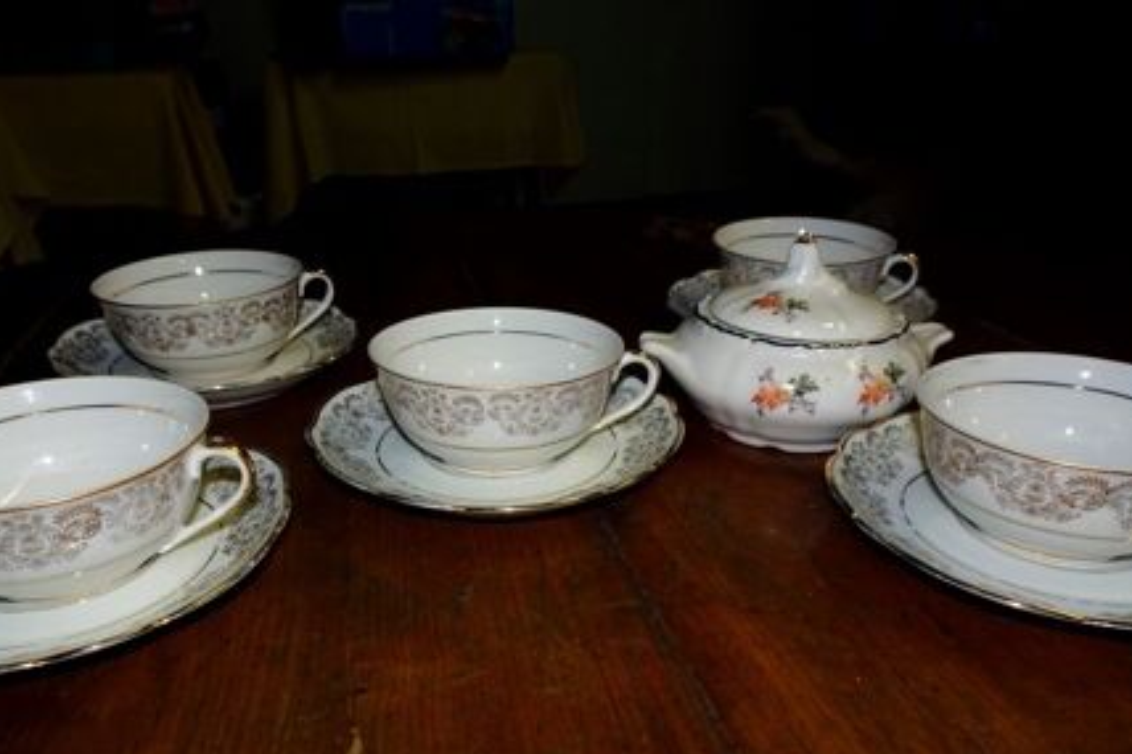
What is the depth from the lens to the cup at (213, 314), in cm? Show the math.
Edge pixels: (90, 293), (335, 293)
True size across the view ≈ 12.3 cm
Size in pixels = 335 − 90 = 245 px
Focal length ≈ 880 px
Distance from the camera = focal length × true size ÷ size in pixels = 880 × 12.3 ÷ 245 = 44.2 cm
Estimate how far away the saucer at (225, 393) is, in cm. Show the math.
Edge pixels: (47, 360), (353, 347)
True size across the view ≈ 15.7 cm
Size in pixels = √((353 − 47)² + (360 − 347)²) = 306 px
Distance from the camera = focal length × true size ÷ size in pixels = 880 × 15.7 ÷ 306 = 45.2 cm
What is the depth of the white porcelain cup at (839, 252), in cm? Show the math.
Edge pixels: (713, 244), (917, 262)
True size across the view ≈ 11.4 cm
Size in pixels = √((917 − 713)² + (262 − 244)²) = 205 px
Distance from the camera = focal length × true size ÷ size in pixels = 880 × 11.4 ÷ 205 = 48.9 cm
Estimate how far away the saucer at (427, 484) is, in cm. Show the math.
Edge pixels: (306, 433), (677, 451)
True size across the view ≈ 15.4 cm
Size in pixels = √((677 − 306)² + (451 − 433)²) = 371 px
Distance from the camera = focal length × true size ÷ size in pixels = 880 × 15.4 ÷ 371 = 36.5 cm
